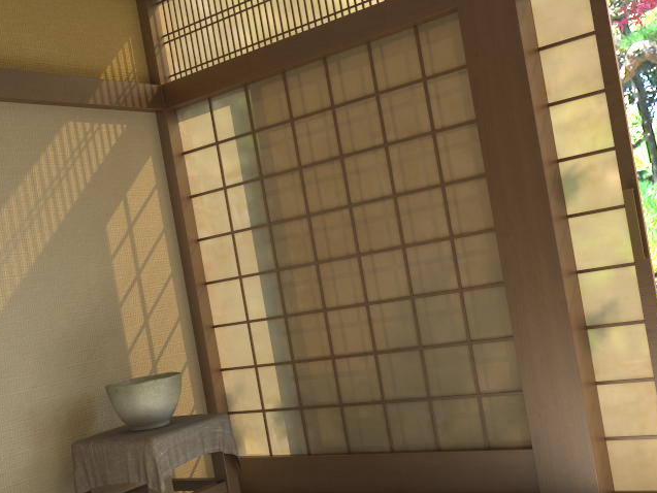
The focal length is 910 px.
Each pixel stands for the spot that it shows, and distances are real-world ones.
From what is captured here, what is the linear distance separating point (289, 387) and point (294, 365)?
0.13 metres

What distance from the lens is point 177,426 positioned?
4.04 m

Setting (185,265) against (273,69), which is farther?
(185,265)

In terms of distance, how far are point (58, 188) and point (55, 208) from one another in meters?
0.11

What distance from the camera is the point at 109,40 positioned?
4946 millimetres

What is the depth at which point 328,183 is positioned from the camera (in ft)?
15.4

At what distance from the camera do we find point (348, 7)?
4.56 metres

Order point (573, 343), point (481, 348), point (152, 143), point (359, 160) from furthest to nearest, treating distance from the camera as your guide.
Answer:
point (152, 143), point (359, 160), point (481, 348), point (573, 343)

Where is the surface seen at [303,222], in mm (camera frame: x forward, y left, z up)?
(4786, 131, 126)

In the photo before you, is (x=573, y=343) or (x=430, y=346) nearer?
(x=573, y=343)

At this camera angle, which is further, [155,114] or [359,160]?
[155,114]

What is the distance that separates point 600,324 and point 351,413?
1328mm

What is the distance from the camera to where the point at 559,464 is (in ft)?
13.3

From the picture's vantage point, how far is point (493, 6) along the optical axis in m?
4.08

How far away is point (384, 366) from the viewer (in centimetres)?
459

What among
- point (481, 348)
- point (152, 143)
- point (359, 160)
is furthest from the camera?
point (152, 143)

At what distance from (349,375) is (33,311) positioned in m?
1.61

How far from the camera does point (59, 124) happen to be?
4540mm

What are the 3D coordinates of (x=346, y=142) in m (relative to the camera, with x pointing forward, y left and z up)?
(4.62, -0.08, 0.52)

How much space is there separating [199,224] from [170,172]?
33 centimetres

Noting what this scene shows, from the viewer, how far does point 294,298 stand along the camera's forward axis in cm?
485

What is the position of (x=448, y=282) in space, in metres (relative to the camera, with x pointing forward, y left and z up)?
(4.37, -0.56, -0.17)

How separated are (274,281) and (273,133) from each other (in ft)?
2.56
